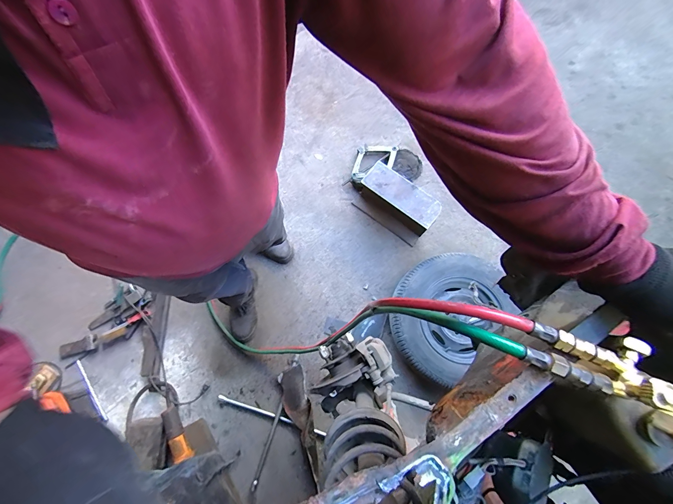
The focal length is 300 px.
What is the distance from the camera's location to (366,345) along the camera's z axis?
32.29 inches

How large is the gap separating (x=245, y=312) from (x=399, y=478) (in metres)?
1.09

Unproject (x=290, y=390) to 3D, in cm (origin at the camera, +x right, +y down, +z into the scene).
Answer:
(-18.8, 56.9, 124.8)

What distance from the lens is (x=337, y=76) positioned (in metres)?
1.65

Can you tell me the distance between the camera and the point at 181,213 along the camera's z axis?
0.30 metres

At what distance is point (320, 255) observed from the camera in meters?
1.41

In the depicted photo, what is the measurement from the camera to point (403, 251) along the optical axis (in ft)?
4.71

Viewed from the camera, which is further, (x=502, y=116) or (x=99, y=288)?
(x=99, y=288)

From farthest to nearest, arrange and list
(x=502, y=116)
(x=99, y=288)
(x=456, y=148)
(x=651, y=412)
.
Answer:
(x=99, y=288) > (x=651, y=412) > (x=456, y=148) > (x=502, y=116)

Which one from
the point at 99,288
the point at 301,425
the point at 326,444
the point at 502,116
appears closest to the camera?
the point at 502,116

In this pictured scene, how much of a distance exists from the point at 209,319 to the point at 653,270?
4.527 ft

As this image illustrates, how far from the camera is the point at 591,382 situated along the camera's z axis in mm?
281

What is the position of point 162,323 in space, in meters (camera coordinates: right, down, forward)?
(-0.757, 0.311, 1.325)

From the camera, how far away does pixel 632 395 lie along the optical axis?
28.0 centimetres

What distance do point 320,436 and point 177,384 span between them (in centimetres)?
63.3

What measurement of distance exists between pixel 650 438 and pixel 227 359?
4.230 ft

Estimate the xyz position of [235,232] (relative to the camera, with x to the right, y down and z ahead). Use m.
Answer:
(-0.135, -0.026, 0.409)

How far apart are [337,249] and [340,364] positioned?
26.04 inches

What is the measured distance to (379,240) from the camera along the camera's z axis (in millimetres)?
1442

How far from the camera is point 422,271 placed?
4.348 ft

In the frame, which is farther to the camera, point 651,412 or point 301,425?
point 301,425

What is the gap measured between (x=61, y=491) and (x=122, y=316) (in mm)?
1377

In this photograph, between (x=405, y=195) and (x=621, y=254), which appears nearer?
(x=621, y=254)
